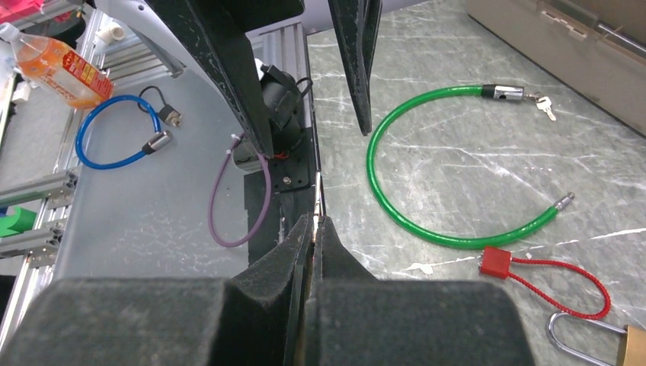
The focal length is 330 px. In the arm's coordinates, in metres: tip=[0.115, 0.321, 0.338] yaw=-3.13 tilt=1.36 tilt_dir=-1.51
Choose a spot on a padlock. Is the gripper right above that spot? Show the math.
Padlock: at (631, 350)
Spot straight below the gripper: (387, 309)
Gap right in the image ≈ 0.248 m
Gap up in the image ≈ -0.049 m
Image right, in the arm's axes = (cos(yaw), sin(yaw)) = (cos(-3.13), sin(-3.13)) = (-1.000, -0.012)
Image up, in the arm's axes = (-sin(yaw), cos(yaw)) = (0.012, -1.000)
Move = gap right × image right + gap up × image up = 0.248 × (-1.000, -0.012) + (-0.049) × (0.012, -1.000) = (-0.249, 0.046) m
Target = tip + move = (0.115, 0.321) + (-0.249, 0.046) = (-0.134, 0.367) m
Distance to move = √((-0.249)² + 0.046²) = 0.253 m
Lined up (within 0.02 m)? 0.253 ≥ 0.02, so no
